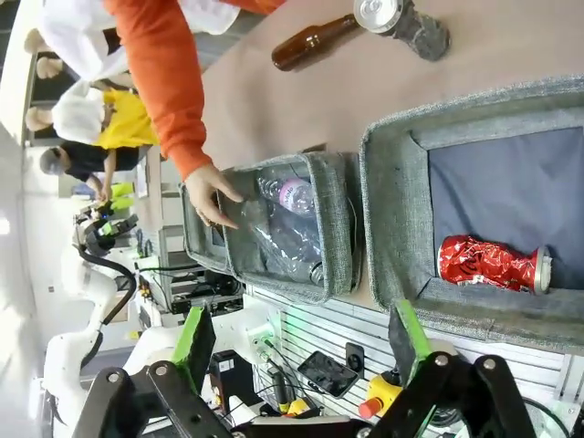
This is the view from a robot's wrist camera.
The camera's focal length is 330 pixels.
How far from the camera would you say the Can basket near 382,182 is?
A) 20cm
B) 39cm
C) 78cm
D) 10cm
B

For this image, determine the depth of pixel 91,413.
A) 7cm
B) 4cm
A

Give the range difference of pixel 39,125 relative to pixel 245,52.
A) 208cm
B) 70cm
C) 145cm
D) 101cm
D

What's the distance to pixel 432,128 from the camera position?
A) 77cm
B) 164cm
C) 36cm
C

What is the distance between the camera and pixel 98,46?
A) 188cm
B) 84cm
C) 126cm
B

